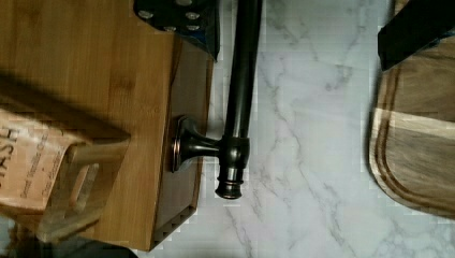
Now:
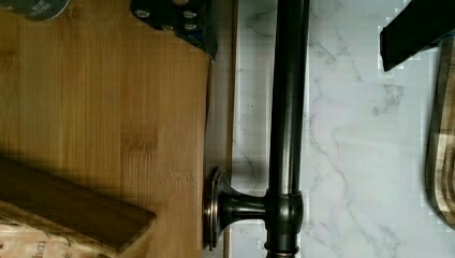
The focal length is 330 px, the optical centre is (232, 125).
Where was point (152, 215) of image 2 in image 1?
[127, 136]
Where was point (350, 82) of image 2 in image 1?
[309, 61]
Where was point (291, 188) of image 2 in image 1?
[240, 133]
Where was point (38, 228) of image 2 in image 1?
[43, 124]
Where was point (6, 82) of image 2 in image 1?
[33, 32]
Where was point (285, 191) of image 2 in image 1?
[236, 135]
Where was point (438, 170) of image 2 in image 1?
[373, 139]
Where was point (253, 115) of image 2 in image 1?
[228, 84]
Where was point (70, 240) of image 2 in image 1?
[62, 130]
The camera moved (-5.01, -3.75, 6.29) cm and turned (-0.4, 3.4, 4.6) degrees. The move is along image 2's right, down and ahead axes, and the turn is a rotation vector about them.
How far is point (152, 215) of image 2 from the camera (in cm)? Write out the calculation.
Match in image 1: (127, 136)
Lens distortion: small
With the camera's turn undone = (127, 136) rotated by (0.4, -3.4, -4.6) degrees = (106, 143)
Shift in y = 143 - 215 = -72 px
Pixels from centre = 143 - 125 = 18 px
Depth = (focal length * move down - pixels from centre * move ahead) / shift = (330 * (-3.75) - 18 * 6.29) / (-72) = (-1237.5 - 113.22) / (-72) = -1350.72 / (-72) = 18.8 cm
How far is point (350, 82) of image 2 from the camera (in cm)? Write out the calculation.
Match in image 1: (309, 61)
Lens distortion: small
With the camera's turn undone = (309, 61) rotated by (0.4, -3.4, -4.6) degrees = (283, 54)
Shift in x = 283 - 350 = -67 px
Pixels from centre = 283 - 232 = 51 px
Depth = (focal length * move right - pixels from centre * move ahead) / shift = (330 * (-5.01) - 51 * 6.29) / (-67) = (-1653.3 - 320.79) / (-67) = -1974.09 / (-67) = 29.5 cm
